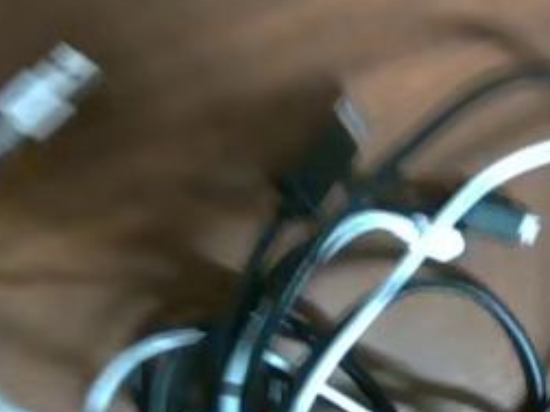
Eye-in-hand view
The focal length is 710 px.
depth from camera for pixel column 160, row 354 19.5 cm
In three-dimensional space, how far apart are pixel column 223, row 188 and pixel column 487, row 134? 8.1 cm
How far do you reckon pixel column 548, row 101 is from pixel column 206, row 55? 10.5 cm
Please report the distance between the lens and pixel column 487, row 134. 21.5 cm
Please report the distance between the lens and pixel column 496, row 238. 21.2 cm
